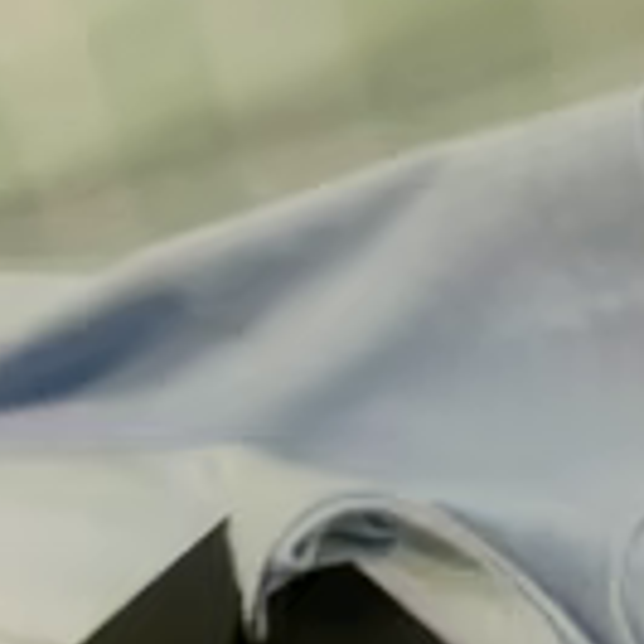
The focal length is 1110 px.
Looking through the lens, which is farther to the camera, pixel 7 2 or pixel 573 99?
pixel 7 2

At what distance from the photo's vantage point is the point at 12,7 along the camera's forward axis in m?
0.282

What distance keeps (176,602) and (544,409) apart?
9.6cm

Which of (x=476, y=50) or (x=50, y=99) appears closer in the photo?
(x=476, y=50)

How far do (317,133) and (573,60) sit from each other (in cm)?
6.0

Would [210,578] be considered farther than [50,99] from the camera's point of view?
No

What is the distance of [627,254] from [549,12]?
0.145 ft

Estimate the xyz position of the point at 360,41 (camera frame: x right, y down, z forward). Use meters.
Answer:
(0.008, -0.055, 0.220)

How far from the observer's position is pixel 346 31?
0.727 ft

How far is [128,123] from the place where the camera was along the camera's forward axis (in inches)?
10.61

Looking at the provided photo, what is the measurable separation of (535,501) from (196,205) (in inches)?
4.08

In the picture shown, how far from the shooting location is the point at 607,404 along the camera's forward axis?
0.211 meters

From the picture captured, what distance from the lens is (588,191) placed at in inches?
7.77

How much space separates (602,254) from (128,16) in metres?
0.126

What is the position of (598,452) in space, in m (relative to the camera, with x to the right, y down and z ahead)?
(0.052, 0.025, 0.215)

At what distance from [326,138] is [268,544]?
0.300 feet

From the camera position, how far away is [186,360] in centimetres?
27.5

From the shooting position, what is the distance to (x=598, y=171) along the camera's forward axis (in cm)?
19.5

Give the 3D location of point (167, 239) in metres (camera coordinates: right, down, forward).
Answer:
(-0.038, -0.020, 0.272)

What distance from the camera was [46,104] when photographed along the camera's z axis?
28.6 cm

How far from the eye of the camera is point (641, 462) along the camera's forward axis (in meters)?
0.210
